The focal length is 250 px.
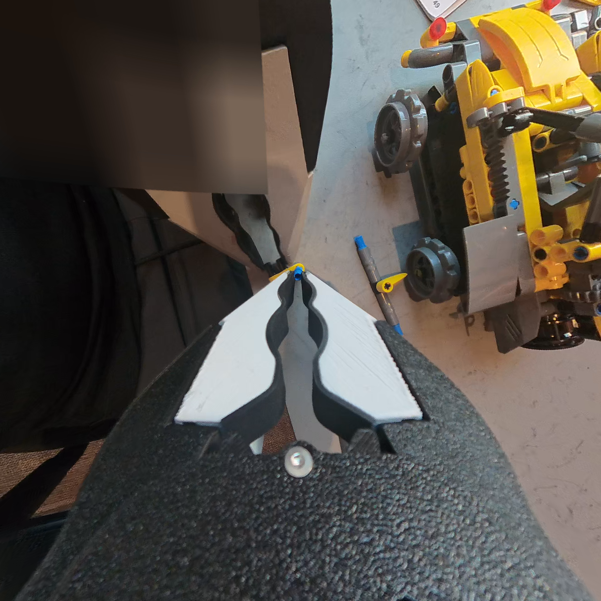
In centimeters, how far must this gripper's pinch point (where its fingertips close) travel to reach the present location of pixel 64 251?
18.1

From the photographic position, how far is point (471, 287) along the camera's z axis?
0.378ft

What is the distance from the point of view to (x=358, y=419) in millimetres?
65

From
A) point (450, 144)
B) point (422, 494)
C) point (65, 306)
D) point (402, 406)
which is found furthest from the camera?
point (65, 306)

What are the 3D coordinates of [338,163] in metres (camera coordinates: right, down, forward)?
(0.025, -0.089, 0.163)

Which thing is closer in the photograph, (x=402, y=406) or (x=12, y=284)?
(x=402, y=406)

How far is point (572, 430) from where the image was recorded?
0.194 metres

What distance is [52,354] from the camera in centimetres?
19.2

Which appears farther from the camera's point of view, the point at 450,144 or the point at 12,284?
the point at 12,284

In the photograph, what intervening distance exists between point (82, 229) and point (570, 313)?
325 mm

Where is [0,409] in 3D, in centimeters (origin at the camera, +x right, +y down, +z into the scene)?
(-21.3, 7.8, 17.9)

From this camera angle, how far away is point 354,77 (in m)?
0.158

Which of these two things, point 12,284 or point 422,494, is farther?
point 12,284

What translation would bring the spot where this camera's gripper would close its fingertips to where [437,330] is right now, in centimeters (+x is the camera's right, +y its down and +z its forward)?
(9.8, 3.5, 2.6)

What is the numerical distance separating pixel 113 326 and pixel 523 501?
0.914ft

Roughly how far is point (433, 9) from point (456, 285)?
0.172m

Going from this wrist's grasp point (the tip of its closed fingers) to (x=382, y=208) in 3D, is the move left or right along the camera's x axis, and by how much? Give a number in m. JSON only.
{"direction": "right", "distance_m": 0.055}

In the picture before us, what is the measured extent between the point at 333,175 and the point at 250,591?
18.0 cm

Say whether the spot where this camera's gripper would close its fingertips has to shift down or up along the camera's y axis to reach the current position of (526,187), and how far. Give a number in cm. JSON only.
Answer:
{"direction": "up", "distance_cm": 3.8}

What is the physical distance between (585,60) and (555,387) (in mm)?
201

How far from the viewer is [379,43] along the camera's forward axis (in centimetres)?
15.7

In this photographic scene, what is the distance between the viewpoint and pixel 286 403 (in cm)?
17.6

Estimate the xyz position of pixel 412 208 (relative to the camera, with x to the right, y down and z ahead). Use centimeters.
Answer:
(7.5, -6.2, 16.9)

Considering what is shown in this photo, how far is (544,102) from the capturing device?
116 mm

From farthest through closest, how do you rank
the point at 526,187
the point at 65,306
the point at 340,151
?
the point at 65,306
the point at 340,151
the point at 526,187

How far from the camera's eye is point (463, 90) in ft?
0.400

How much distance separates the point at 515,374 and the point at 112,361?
0.341 meters
